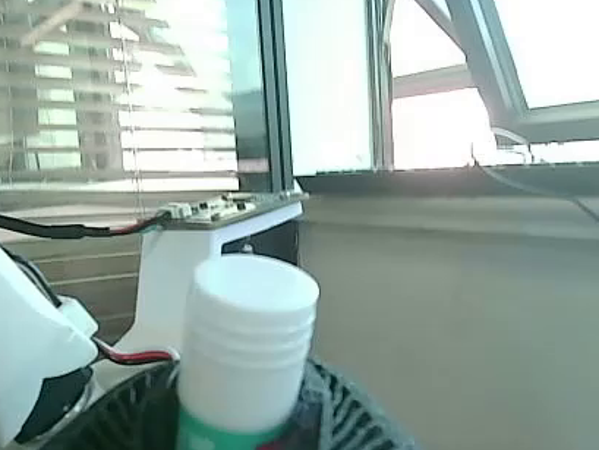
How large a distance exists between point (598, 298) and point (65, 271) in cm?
49.7

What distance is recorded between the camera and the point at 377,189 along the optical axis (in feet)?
2.143

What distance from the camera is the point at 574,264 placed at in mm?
520

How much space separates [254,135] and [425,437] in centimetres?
39.4

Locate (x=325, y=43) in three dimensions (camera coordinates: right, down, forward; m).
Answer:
(0.032, -0.225, 0.831)

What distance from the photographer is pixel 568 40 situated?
732mm

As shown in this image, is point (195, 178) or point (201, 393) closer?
point (201, 393)

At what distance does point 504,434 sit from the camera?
0.585m

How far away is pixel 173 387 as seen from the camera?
0.114 m

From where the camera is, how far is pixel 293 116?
807 millimetres

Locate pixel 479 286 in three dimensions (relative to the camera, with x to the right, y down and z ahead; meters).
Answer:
(0.159, 0.055, 0.593)

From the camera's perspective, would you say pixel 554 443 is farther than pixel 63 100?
No

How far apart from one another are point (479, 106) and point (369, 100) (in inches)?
5.37

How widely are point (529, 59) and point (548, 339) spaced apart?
0.363 m

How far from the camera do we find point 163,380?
0.116 metres

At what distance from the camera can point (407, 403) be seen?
0.674 metres

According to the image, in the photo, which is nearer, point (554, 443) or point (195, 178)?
point (554, 443)
